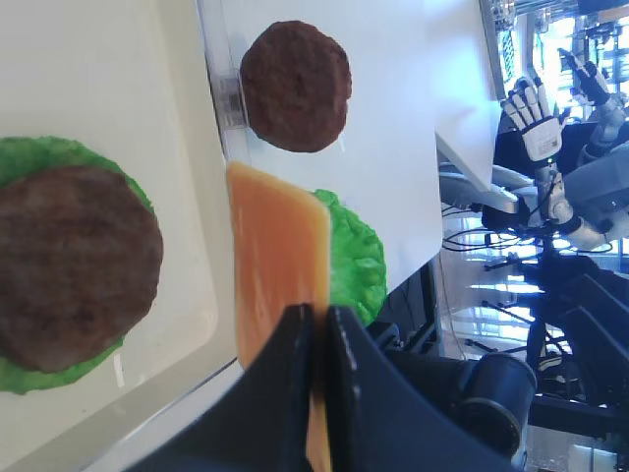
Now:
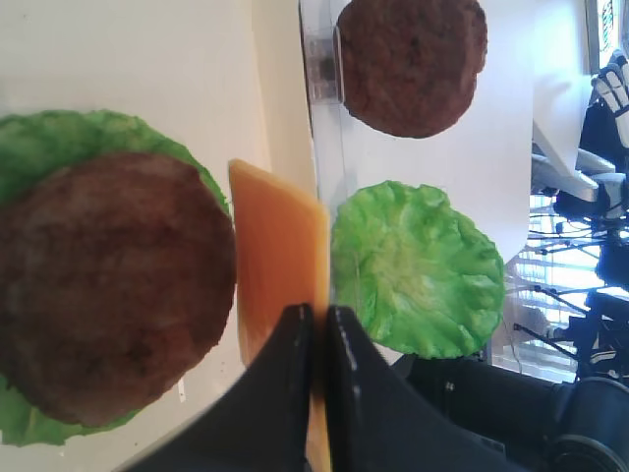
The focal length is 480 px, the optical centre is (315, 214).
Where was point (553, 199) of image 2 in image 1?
[480, 214]
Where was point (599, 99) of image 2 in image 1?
[508, 120]
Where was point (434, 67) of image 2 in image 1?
[315, 96]
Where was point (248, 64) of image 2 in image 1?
[166, 99]
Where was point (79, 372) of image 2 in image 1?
[37, 327]
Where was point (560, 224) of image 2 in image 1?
[488, 236]
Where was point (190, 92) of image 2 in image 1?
[118, 123]
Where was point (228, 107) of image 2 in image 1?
[151, 133]
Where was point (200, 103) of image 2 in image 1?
[128, 131]
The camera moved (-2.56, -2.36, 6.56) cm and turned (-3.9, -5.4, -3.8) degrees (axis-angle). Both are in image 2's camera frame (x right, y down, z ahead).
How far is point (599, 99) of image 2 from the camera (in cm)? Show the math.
Same point in image 1: (508, 120)
Lens distortion: small
Corrected for the turn = (508, 120) rotated by (3.9, 5.4, 3.8) degrees = (574, 96)
Shift in x = 574 - 599 = -25 px
Pixels from centre = 574 - 315 = 259 px
Depth = (focal length * move right - pixels from centre * move ahead) / shift = (480 * (-2.56) - 259 * 6.56) / (-25) = (-1228.8 - 1699.04) / (-25) = -2927.84 / (-25) = 117.1 cm
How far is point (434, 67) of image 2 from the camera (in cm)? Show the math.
Same point in image 1: (315, 96)
Lens distortion: small
Corrected for the turn = (315, 96) rotated by (3.9, 5.4, 3.8) degrees = (370, 62)
Shift in x = 370 - 434 = -64 px
Pixels from centre = 370 - 315 = 55 px
Depth = (focal length * move right - pixels from centre * move ahead) / shift = (480 * (-2.56) - 55 * 6.56) / (-64) = (-1228.8 - 360.8) / (-64) = -1589.6 / (-64) = 24.8 cm
